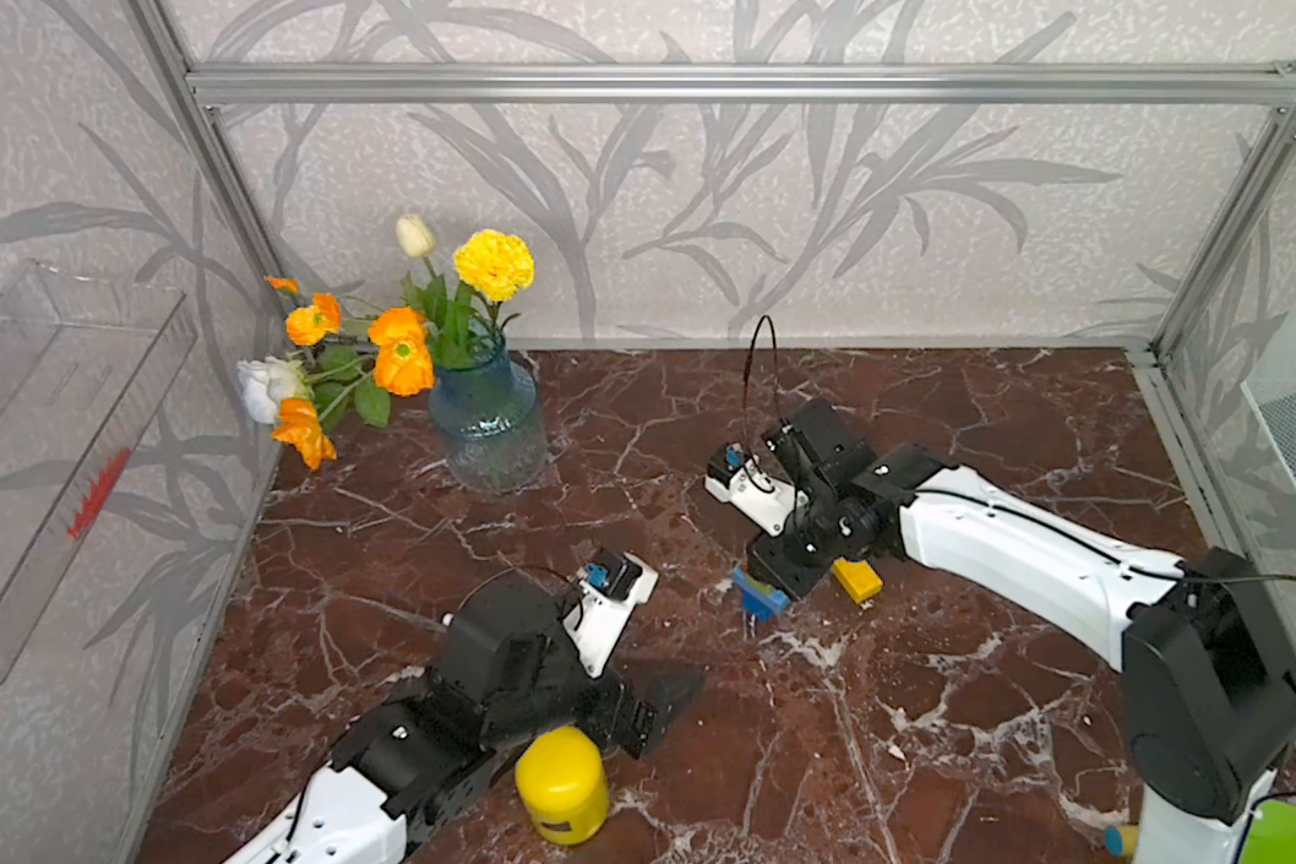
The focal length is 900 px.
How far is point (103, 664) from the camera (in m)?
0.86
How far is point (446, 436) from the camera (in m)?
1.02
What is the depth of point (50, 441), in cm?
79.4
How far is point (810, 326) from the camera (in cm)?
126.3
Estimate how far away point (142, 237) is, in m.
0.92
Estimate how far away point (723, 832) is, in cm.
83.7
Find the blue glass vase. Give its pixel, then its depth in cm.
(491, 429), 99.3 cm
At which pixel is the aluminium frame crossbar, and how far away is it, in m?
(1214, 85), 0.954 m
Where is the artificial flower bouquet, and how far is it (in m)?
(447, 322), 0.888 m
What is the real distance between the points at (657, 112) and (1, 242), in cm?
62.6
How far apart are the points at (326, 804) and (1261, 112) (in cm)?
113.1
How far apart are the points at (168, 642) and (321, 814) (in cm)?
55.8
